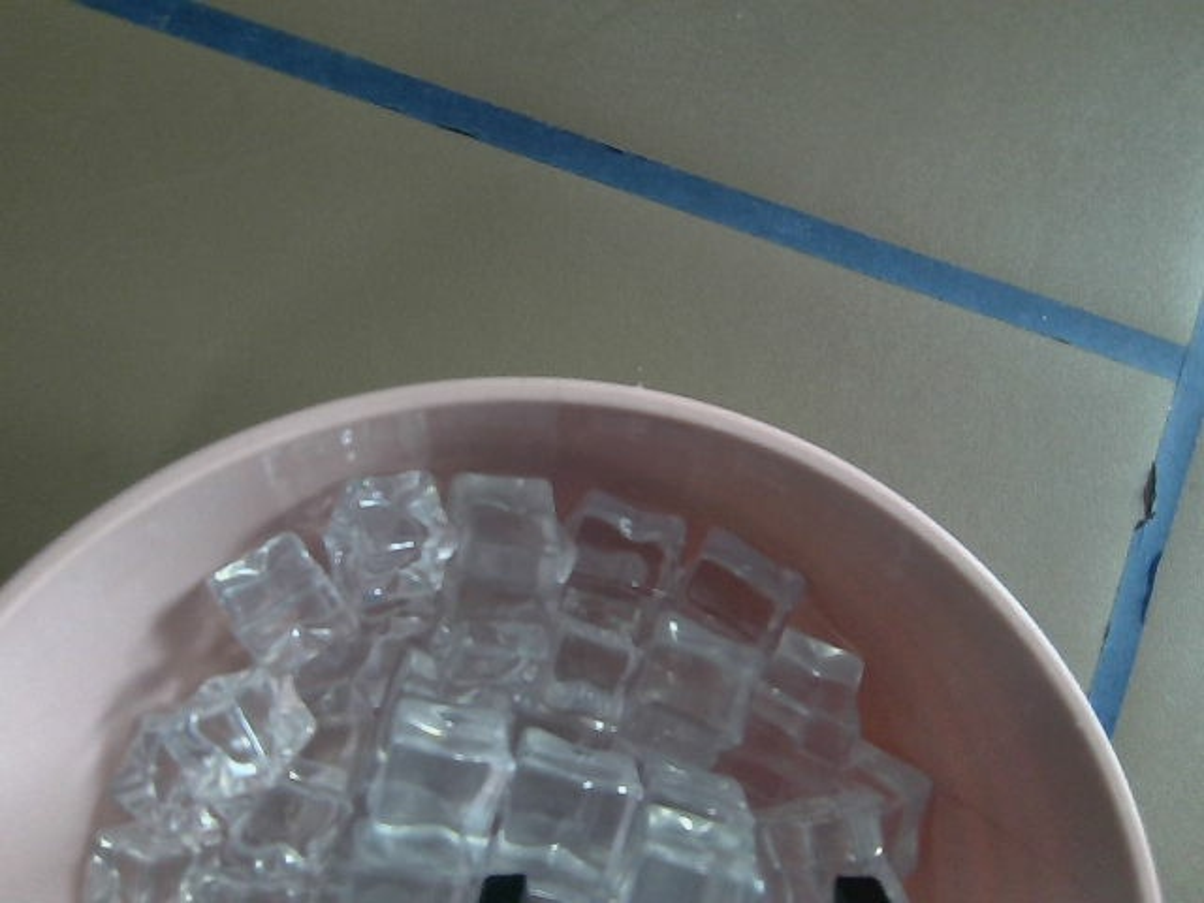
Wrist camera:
1. Looking at this image, is the ice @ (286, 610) narrow enough for a gripper whose fingers open to 40 mm? (Y/N)
Y.
2. What displacement of the pink bowl @ (110, 634), in camera-frame left/right, up/down and forward/back, would make it coincide with the ice @ (286, 610)? Use millimetres.
Right: 25 mm, up: 1 mm and forward: 16 mm.
